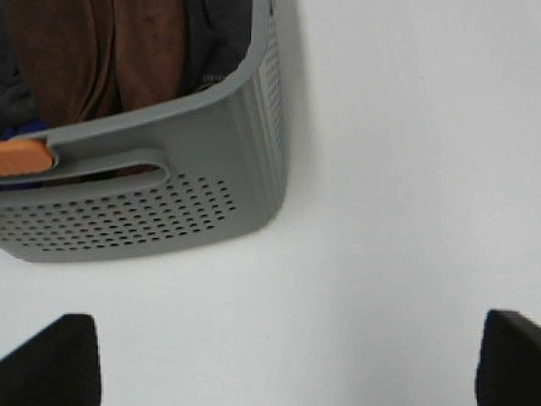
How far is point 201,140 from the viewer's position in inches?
13.36

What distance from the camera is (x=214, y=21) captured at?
0.524 metres

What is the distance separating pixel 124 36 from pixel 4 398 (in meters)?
0.406

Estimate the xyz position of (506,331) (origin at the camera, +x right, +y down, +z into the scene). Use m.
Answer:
(0.042, 0.023, 0.107)

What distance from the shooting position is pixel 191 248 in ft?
1.566

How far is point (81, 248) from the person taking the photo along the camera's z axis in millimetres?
449

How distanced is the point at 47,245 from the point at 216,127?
18.7cm

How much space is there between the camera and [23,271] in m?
0.488

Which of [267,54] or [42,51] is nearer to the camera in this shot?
[267,54]

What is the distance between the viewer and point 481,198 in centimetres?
46.4

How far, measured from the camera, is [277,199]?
0.464 metres

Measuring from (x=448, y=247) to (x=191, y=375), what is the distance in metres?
0.212

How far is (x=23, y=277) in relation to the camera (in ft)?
1.593

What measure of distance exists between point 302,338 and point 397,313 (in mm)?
72

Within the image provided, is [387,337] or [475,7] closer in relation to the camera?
[387,337]

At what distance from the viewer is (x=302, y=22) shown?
0.574m

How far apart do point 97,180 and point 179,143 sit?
0.063 meters

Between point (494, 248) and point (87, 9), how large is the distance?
362 mm

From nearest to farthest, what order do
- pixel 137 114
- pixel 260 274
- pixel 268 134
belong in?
1. pixel 137 114
2. pixel 268 134
3. pixel 260 274

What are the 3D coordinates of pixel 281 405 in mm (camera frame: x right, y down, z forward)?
(8, 139, 412)

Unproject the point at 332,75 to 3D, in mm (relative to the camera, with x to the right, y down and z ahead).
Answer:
(57, -116, 540)

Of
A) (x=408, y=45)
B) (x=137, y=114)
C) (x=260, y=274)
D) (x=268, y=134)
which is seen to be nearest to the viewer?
(x=137, y=114)

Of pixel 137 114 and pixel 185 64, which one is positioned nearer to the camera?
pixel 137 114
